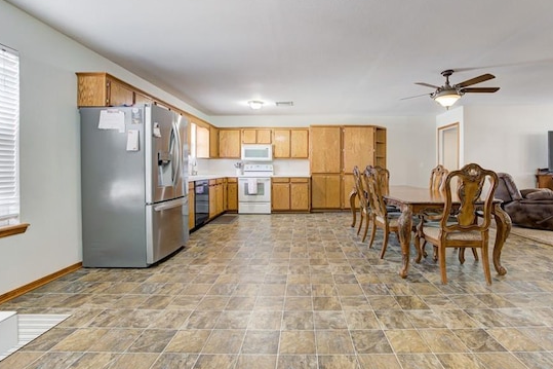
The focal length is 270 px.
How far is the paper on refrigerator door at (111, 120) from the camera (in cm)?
276.4
